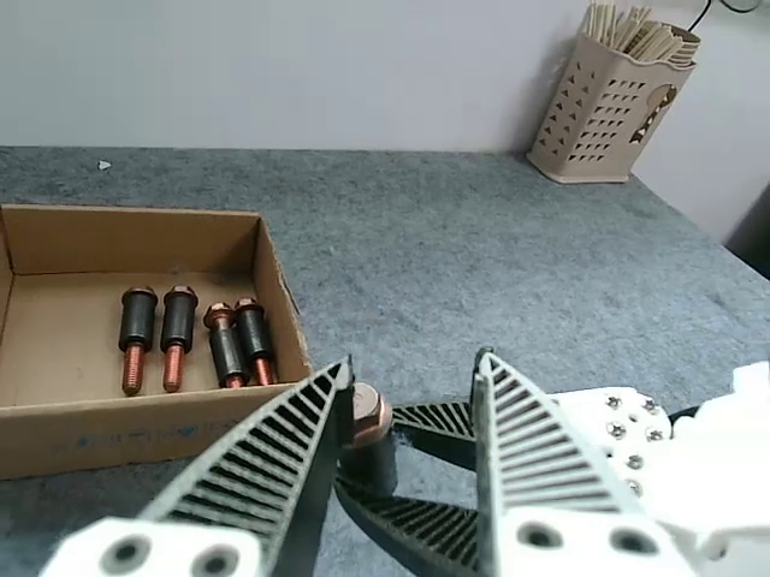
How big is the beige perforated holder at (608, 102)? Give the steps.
Real size ~ 15.0 cm
Opposite edges: (579, 181), (632, 59)
Apparent size = sqrt((632 - 579)**2 + (181 - 59)**2) = 133 px
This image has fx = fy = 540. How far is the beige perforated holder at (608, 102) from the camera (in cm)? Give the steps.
Distance = focal length * real size / apparent size = 540 * 15.0 / 133 = 60.9 cm
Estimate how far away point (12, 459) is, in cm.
23.9
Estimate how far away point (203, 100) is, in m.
0.484
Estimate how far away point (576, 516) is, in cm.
7.7
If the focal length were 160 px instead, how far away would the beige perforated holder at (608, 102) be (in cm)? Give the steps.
Distance = focal length * real size / apparent size = 160 * 15.0 / 133 = 18.0 cm
